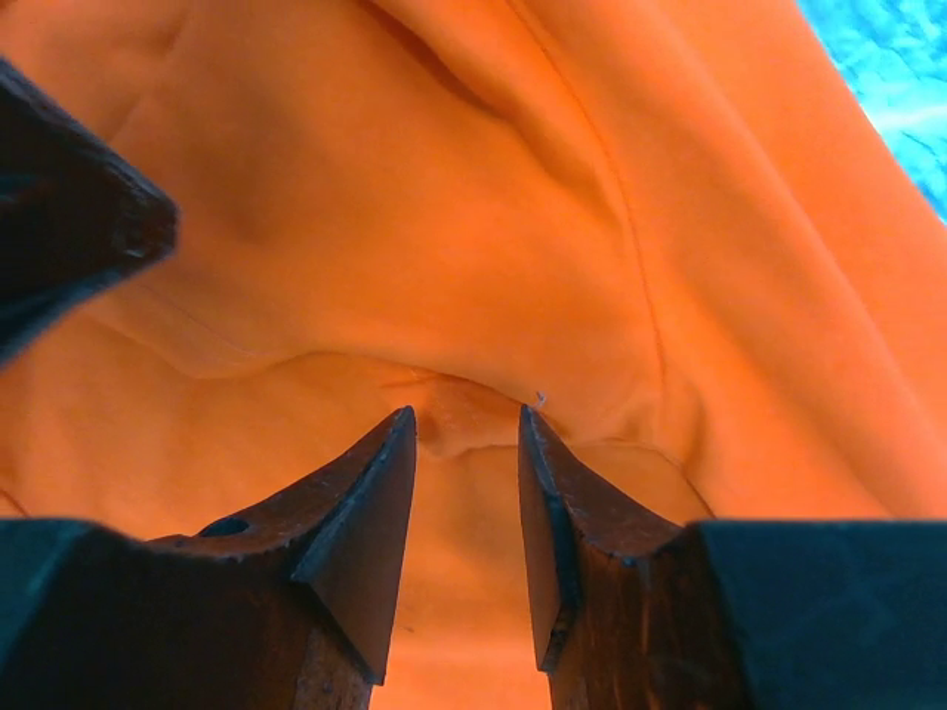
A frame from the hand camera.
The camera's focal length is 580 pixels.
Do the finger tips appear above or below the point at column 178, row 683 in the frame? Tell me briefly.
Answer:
In the frame, the finger tips are above the point at column 178, row 683.
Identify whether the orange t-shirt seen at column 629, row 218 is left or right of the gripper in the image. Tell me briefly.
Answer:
Right, that's it.
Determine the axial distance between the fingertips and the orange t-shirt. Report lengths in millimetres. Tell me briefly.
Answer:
The orange t-shirt: 46 mm.
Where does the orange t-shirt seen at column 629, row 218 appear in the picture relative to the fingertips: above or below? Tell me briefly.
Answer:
The orange t-shirt seen at column 629, row 218 appears above the fingertips in the picture.
